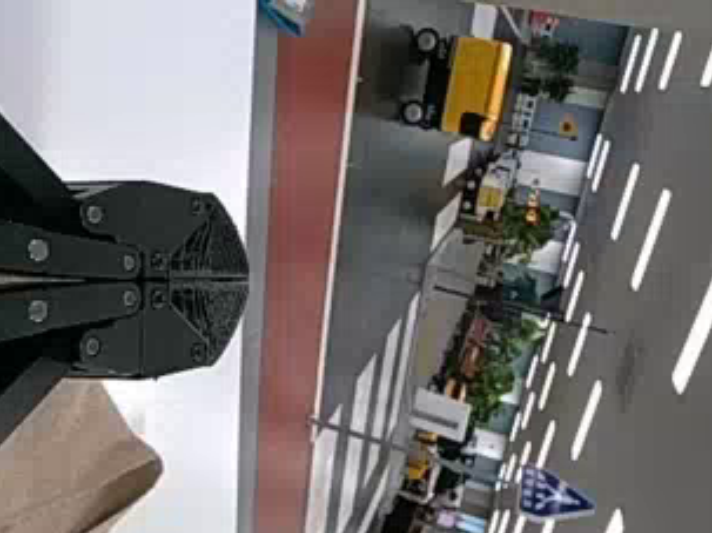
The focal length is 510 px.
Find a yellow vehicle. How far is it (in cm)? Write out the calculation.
Location: (457, 109)
Edge pixels: (446, 130), (465, 37)
Apparent size = √((465 - 446)² + (130 - 37)²) = 95 px
Physical size ≈ 68.3 cm
Distance = focal length · physical size / apparent size = 510 · 68.3 / 95 = 366.7 cm
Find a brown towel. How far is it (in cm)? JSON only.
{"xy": [74, 468], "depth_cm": 41.9}
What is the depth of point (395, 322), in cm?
589.4
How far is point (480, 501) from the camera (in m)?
12.356
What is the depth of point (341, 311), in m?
3.879
